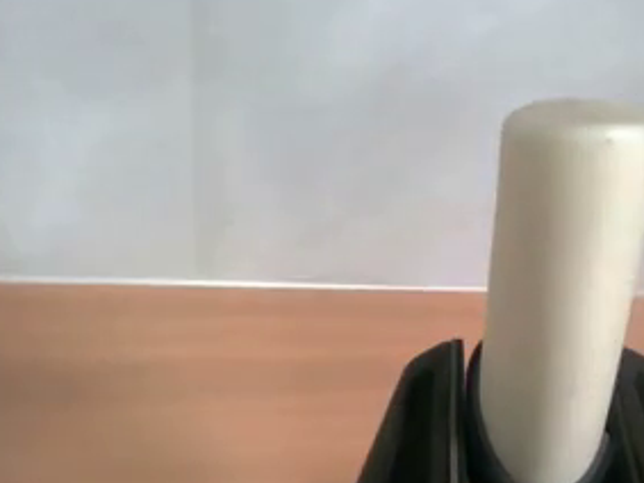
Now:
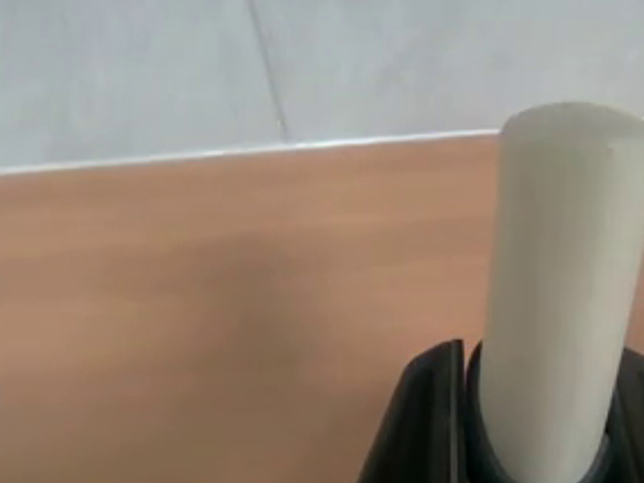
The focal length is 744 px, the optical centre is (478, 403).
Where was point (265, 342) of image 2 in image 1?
[189, 457]
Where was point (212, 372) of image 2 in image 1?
[142, 482]
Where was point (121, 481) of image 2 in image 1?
out of view
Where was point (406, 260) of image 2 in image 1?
[312, 390]
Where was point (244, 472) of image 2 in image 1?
out of view
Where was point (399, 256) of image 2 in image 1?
[305, 386]
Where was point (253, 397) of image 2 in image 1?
out of view
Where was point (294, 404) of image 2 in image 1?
out of view
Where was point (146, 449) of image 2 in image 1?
out of view
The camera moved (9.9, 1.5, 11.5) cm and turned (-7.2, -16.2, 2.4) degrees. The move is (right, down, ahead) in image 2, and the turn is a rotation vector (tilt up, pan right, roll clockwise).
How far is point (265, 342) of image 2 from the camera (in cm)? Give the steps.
Same point in image 1: (189, 457)
Lens distortion: small
With the camera's turn undone = (189, 457) rotated by (7.2, 16.2, -2.4) degrees = (413, 369)
Shift in x = 413 - 265 = 148 px
Pixels from centre = 413 - 478 = -65 px
Depth = (focal length * move right - pixels from centre * move ahead) / shift = (744 * 9.9 - (-65) * 11.5) / 148 = (7365.6 - (-747.5)) / 148 = 8113.1 / 148 = 54.8 cm
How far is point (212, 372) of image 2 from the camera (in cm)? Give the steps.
Same point in image 1: (142, 482)
Lens distortion: small
With the camera's turn undone = (142, 482) rotated by (7.2, 16.2, -2.4) degrees = (375, 394)
Shift in x = 375 - 212 = 163 px
Pixels from centre = 375 - 478 = -103 px
Depth = (focal length * move right - pixels from centre * move ahead) / shift = (744 * 9.9 - (-103) * 11.5) / 163 = (7365.6 - (-1184.5)) / 163 = 8550.1 / 163 = 52.5 cm
